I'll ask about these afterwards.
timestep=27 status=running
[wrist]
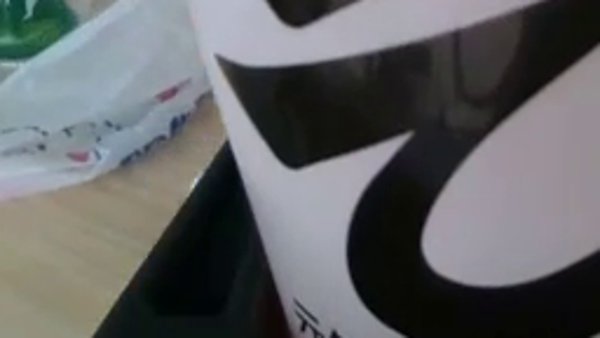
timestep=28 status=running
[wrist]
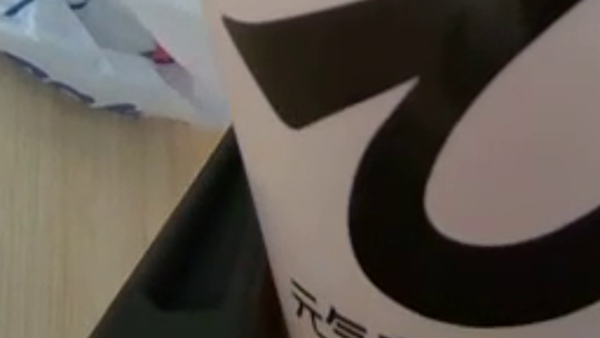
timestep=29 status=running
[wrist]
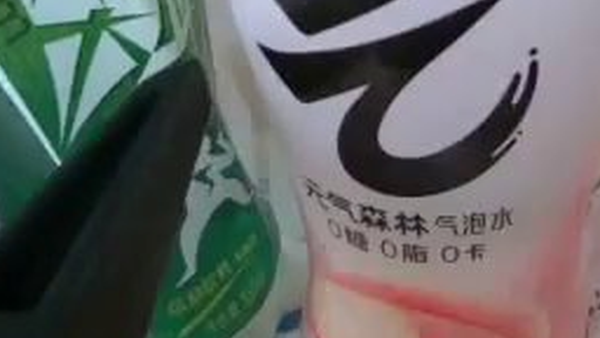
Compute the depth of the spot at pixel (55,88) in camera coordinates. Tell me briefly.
5.9 inches from the camera.
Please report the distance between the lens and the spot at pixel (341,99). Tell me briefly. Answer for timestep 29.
The spot at pixel (341,99) sits about 3.8 inches away.
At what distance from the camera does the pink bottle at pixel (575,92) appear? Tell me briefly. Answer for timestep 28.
It's roughly 2.1 inches from the lens.
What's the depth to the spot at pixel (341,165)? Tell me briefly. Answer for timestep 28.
Approximately 2.6 inches.
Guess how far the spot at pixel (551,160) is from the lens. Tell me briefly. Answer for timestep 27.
It's 2.3 inches away.
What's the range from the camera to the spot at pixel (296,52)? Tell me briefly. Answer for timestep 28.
Roughly 2.4 inches.
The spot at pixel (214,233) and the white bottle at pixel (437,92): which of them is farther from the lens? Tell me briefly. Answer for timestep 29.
Farther: the spot at pixel (214,233)
